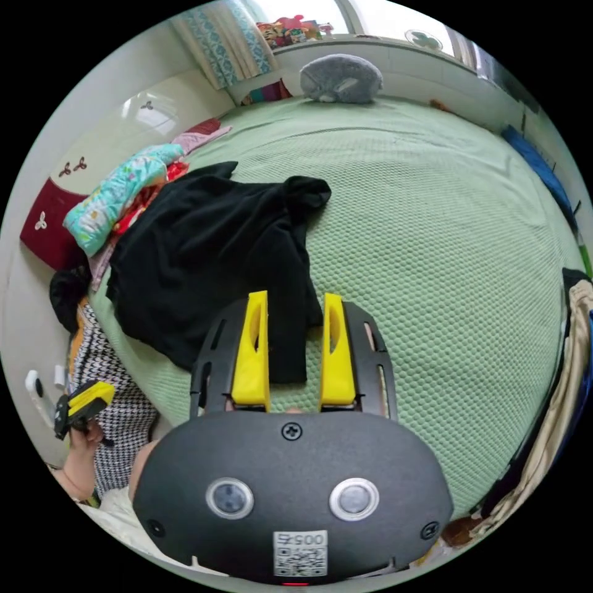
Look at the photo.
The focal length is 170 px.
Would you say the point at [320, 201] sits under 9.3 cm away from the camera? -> no
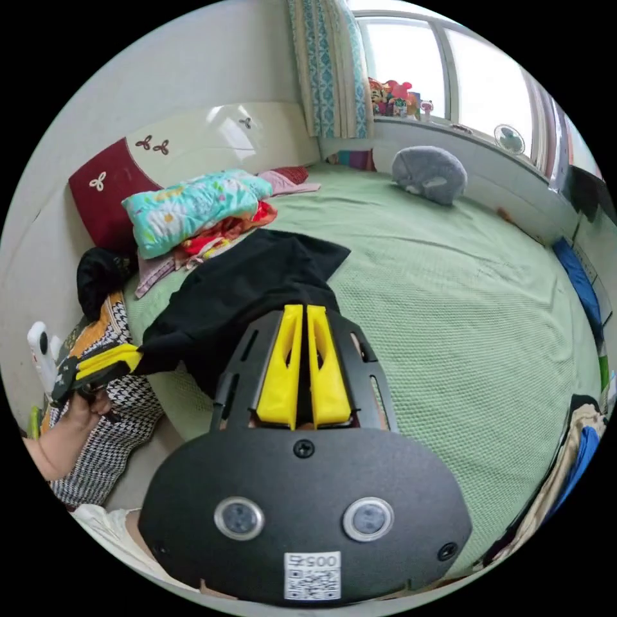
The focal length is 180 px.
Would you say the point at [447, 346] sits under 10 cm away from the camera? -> no
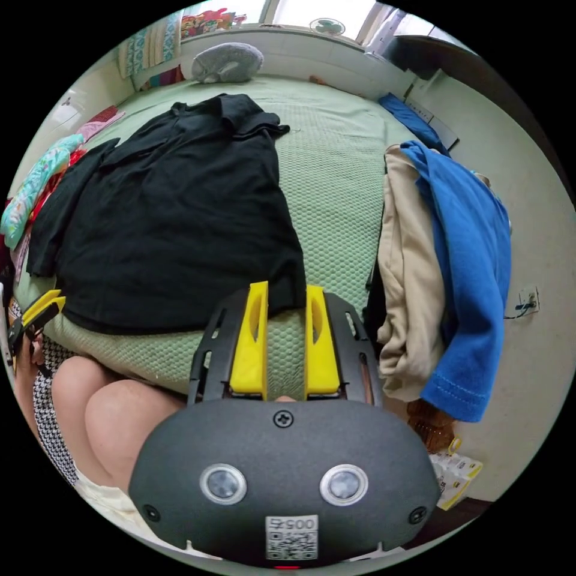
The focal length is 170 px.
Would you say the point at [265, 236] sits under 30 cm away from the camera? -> yes
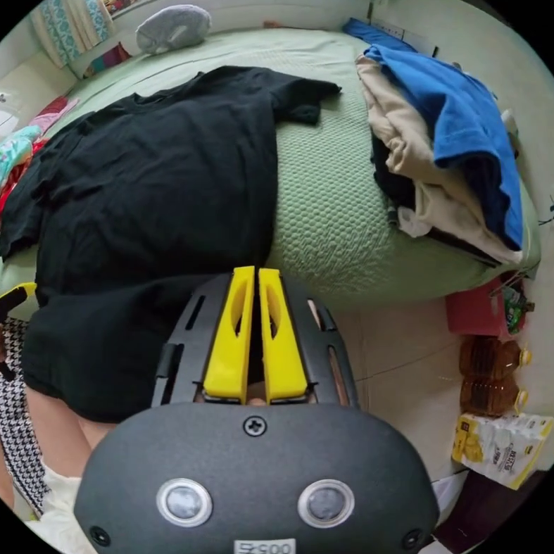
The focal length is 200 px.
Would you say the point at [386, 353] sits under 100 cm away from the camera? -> yes
